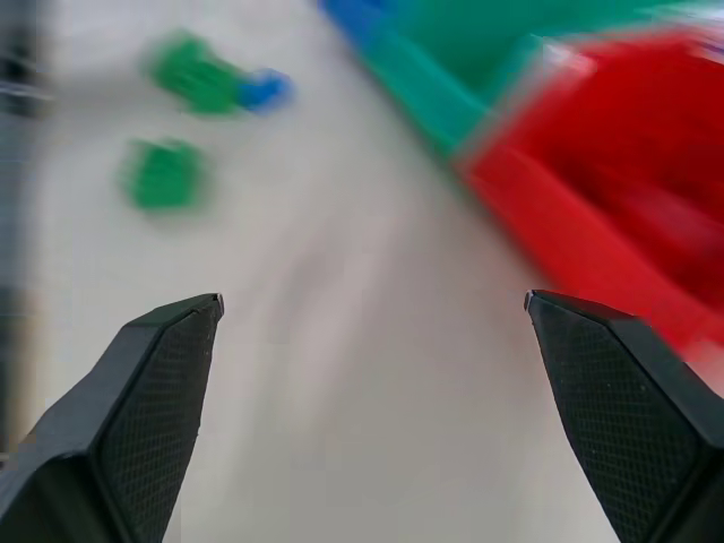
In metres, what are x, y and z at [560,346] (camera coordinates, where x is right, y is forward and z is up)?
(0.041, 0.088, -0.015)

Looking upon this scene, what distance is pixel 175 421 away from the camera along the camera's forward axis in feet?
0.24

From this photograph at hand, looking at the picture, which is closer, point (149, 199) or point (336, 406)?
point (336, 406)

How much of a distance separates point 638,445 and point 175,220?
205mm

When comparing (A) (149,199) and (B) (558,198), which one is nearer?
(B) (558,198)

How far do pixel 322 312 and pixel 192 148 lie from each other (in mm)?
135

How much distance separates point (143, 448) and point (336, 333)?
0.12 meters

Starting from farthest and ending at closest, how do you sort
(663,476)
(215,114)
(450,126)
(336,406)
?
(215,114), (450,126), (336,406), (663,476)

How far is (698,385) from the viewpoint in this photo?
0.205 ft

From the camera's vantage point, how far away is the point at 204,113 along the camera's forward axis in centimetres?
27.7

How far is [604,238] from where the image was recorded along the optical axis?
15.1 cm

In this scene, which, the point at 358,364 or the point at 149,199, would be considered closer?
the point at 358,364

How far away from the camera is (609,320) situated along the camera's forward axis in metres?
0.07

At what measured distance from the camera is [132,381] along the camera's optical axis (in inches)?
2.46

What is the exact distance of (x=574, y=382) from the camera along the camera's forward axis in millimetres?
83

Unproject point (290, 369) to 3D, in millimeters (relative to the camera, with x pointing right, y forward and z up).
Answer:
(-25, 169, -38)

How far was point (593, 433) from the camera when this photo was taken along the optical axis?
0.08 m

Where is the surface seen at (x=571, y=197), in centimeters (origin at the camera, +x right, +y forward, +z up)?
(7.9, 16.3, 2.6)

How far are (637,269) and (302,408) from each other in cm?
12.1

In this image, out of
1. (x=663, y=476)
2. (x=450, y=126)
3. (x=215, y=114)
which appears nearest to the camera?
(x=663, y=476)

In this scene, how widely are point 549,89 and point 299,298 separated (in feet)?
0.43

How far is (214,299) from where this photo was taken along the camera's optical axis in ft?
0.33

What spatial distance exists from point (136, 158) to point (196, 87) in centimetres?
5.9
